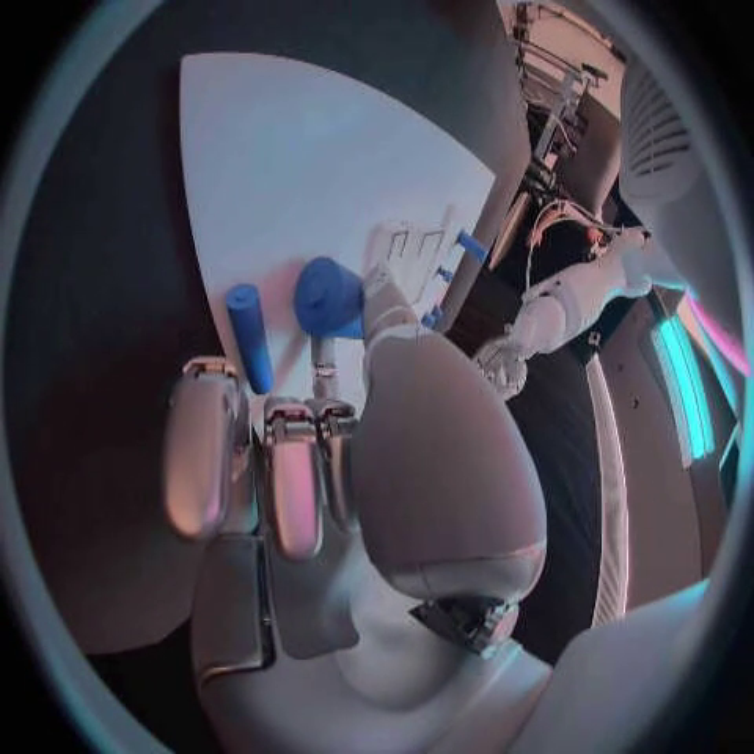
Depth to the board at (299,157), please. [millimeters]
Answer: 67 millimeters
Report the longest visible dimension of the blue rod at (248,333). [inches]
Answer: 1.9 inches
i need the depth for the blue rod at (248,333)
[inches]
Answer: 3.1 inches
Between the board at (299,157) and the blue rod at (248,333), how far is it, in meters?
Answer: 0.064 meters
